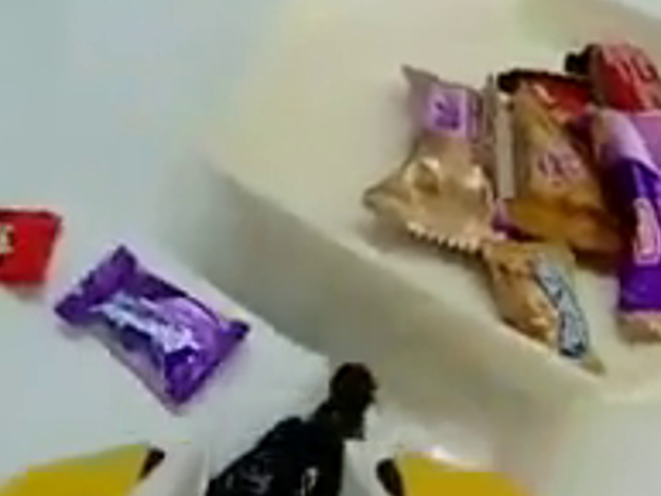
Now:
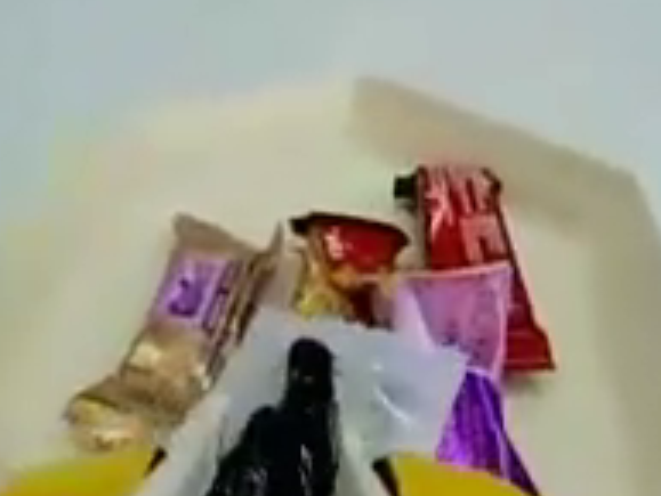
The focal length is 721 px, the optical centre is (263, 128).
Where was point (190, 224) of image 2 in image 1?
[413, 72]
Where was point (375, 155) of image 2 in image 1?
[542, 38]
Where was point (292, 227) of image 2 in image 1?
[498, 81]
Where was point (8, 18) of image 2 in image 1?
out of view
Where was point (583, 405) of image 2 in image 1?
out of view
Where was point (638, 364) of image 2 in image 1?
out of view
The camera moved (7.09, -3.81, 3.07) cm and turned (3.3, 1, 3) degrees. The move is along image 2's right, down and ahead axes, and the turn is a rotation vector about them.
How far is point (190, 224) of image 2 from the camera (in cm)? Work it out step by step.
Match in image 1: (413, 72)
Lens distortion: small
Without the rotation = (413, 72) rotated by (-3.3, -1, -3) degrees = (397, 106)
Shift in x = 397 - 190 = 207 px
Pixels from centre = 397 - 263 = 134 px
Depth = (focal length * move right - pixels from centre * move ahead) / shift = (721 * 7.09 - 134 * 3.07) / 207 = (5111.89 - 411.38) / 207 = 4700.51 / 207 = 22.7 cm
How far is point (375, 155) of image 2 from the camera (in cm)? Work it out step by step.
Match in image 1: (542, 38)
Lens distortion: too large to triangulate
Estimated depth ≈ 26.4 cm
